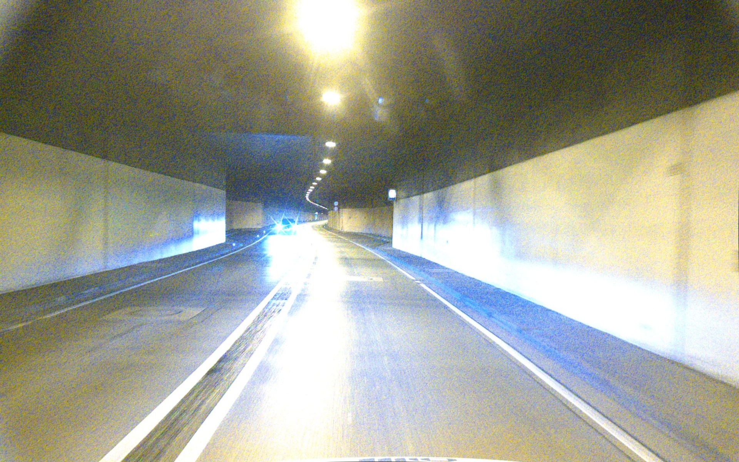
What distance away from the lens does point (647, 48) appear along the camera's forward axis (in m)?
7.68

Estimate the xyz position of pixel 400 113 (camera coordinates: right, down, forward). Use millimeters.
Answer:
(924, -4028, 23150)

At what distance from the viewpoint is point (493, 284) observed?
47.0 ft

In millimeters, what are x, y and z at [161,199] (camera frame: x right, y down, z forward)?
(-7179, -883, 20885)

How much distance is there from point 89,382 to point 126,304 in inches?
211

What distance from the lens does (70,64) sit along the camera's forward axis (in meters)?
13.5

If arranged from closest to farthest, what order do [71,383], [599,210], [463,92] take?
[71,383] < [599,210] < [463,92]

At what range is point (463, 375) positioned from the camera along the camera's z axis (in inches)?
252

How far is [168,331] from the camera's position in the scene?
850 centimetres

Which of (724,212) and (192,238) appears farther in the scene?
(192,238)

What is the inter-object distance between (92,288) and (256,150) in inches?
859

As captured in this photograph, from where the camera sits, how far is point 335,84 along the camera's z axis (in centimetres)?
1631

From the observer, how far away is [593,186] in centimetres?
912

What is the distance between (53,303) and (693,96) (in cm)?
1016

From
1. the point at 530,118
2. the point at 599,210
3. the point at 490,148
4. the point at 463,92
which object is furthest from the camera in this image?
the point at 463,92

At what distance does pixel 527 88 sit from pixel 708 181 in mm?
6446

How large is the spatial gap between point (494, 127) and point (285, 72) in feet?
17.0

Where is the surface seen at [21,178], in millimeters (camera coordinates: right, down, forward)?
(-6560, -873, 11524)

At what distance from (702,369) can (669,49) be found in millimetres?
3432

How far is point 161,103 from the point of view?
20583 millimetres

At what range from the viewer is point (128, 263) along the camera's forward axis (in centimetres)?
1758

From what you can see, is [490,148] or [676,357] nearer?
[676,357]

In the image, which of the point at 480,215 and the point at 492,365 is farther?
the point at 480,215
